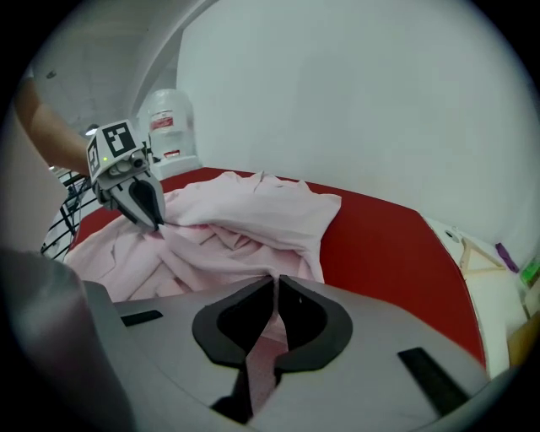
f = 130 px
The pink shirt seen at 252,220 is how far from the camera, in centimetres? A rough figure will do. 21 cm from the camera.
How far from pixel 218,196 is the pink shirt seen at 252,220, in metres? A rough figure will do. It comes to 0.18 m.
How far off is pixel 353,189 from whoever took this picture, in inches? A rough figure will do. Roughly 17 in from the viewpoint.
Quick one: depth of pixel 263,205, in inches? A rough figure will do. Maybe 11 in.
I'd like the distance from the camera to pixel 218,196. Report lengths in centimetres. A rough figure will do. Maybe 33 cm.
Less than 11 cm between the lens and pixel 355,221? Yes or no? No
